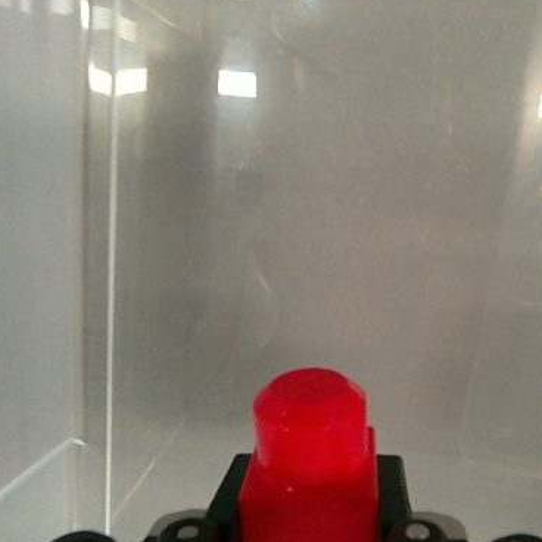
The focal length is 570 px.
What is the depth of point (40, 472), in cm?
23.7
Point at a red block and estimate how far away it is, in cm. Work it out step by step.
Pixel: (310, 505)
Edge pixels: (240, 498), (377, 498)
Size in the image = 377 − 240 = 137 px
Physical size ≈ 3.1 cm
Depth = focal length × physical size ÷ size in the image = 570 × 3.1 ÷ 137 = 12.9 cm
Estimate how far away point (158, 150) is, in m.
0.216
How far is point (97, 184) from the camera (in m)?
0.221
